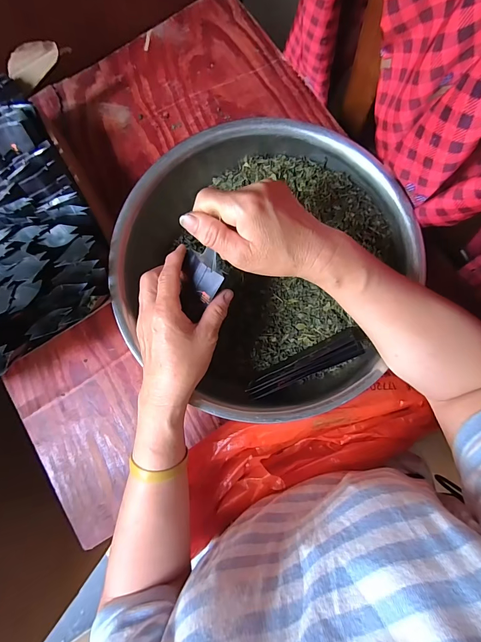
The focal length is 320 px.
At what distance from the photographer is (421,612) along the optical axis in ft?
0.650

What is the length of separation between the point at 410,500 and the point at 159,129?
0.550 meters

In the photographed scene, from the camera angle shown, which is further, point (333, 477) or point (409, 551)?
point (333, 477)

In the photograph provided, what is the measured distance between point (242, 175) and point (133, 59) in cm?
30.8

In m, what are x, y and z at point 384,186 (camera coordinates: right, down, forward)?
(0.160, -0.150, 0.359)

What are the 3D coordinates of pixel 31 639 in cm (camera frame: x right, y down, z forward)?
(-35.8, 54.2, 56.3)

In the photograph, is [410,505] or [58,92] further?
[58,92]

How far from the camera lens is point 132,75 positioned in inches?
19.51

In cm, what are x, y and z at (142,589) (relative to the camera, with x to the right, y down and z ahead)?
(-9.4, 25.4, 31.4)

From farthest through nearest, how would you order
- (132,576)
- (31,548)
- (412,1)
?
1. (31,548)
2. (132,576)
3. (412,1)

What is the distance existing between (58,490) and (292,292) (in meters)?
0.402

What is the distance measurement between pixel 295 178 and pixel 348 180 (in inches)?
2.42

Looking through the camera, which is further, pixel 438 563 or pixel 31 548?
pixel 31 548

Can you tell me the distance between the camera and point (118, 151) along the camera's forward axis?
1.592ft

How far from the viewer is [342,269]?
0.900ft

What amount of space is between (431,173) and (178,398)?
0.309m

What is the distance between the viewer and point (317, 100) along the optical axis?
18.75 inches

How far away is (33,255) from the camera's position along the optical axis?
338mm

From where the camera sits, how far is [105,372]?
0.451m

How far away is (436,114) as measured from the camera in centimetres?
26.3

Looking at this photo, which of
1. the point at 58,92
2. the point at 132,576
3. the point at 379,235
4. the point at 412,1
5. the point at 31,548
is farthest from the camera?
the point at 31,548

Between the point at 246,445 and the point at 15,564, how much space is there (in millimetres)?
548

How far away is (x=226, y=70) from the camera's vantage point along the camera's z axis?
0.490m
